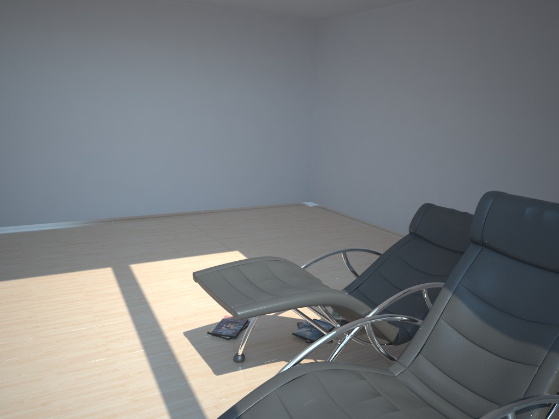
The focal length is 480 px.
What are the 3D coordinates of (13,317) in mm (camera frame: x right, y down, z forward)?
(-2015, 820, 3665)

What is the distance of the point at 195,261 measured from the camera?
511 cm

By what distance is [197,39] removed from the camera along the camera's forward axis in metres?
6.71

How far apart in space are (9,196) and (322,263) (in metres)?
3.92

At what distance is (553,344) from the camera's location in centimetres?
197

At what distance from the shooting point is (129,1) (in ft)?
20.3

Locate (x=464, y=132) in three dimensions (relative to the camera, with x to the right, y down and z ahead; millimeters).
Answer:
(2065, -857, 5411)

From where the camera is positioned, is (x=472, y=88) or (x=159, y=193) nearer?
(x=472, y=88)

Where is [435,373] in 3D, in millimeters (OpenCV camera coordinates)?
(732, 771, 2274)

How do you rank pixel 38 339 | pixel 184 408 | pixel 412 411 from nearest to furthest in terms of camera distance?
pixel 412 411 < pixel 184 408 < pixel 38 339

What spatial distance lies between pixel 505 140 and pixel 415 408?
148 inches

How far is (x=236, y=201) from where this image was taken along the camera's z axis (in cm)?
752

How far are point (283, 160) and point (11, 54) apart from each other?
13.1 ft

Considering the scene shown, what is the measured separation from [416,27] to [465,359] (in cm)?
476

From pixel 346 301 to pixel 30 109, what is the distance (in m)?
5.03

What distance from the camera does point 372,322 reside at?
2323 millimetres

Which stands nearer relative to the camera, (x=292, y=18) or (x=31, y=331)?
(x=31, y=331)

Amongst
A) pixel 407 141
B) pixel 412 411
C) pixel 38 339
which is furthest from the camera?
pixel 407 141

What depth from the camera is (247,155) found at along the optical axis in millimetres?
7454

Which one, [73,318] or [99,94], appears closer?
[73,318]

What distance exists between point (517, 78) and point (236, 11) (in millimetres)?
3950

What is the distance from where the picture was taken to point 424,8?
5760 millimetres

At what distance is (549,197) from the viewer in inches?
182
